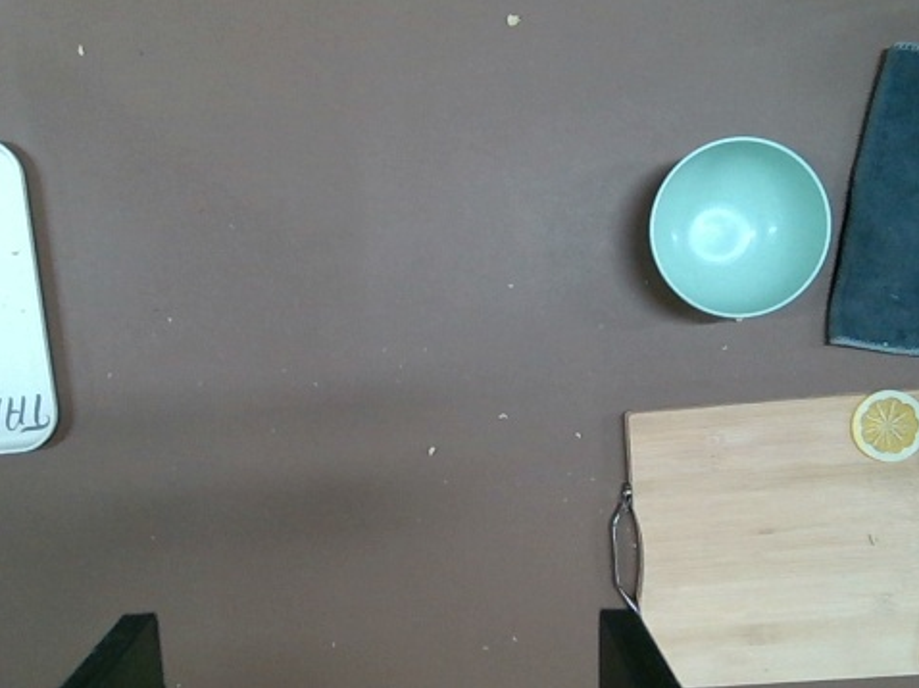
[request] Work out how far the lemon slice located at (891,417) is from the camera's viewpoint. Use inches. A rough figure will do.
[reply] Roughly 23 in.
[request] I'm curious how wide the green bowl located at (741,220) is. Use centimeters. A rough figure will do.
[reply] Roughly 13 cm.
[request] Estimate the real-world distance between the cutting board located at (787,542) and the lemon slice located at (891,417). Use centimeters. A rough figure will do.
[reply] Roughly 13 cm.
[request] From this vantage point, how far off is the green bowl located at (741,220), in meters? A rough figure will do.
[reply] Roughly 0.59 m.
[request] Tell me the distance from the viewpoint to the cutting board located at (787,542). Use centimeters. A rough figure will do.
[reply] Roughly 61 cm.
